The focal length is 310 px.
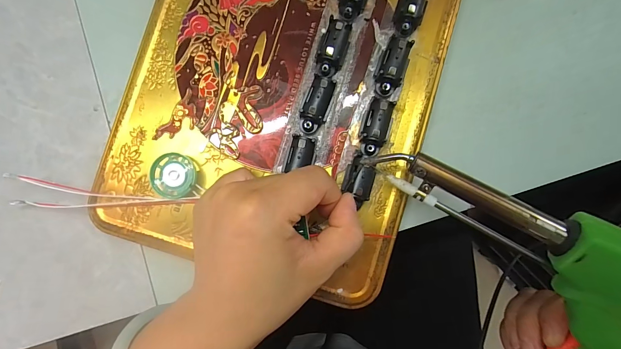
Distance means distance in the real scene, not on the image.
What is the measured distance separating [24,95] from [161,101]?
0.345 feet

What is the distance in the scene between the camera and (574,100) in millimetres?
211

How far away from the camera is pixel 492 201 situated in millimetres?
159

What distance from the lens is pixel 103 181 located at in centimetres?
20.2

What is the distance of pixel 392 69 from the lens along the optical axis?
186 millimetres

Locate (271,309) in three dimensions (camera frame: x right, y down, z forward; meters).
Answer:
(-0.018, 0.064, 0.149)

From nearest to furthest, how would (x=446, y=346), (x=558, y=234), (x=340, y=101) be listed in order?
(x=558, y=234), (x=340, y=101), (x=446, y=346)

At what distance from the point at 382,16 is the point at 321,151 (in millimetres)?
96

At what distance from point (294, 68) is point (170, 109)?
84 millimetres

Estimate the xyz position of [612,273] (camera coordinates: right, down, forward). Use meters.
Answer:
(0.133, 0.044, 0.139)

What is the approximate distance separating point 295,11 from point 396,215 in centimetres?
14.5

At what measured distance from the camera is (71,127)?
218 millimetres

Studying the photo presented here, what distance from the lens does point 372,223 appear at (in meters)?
0.195

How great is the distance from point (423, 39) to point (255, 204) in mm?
152

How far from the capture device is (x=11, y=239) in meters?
0.214

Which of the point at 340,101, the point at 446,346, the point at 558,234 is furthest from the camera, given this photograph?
the point at 446,346

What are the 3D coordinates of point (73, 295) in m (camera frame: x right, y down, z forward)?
(-0.157, 0.080, 0.208)

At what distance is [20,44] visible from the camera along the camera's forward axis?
222mm

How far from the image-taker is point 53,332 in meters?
0.207

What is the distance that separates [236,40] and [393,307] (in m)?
0.384

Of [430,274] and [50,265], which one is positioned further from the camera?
[430,274]

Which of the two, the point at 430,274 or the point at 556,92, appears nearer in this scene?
the point at 556,92

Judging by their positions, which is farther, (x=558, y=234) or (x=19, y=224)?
(x=19, y=224)
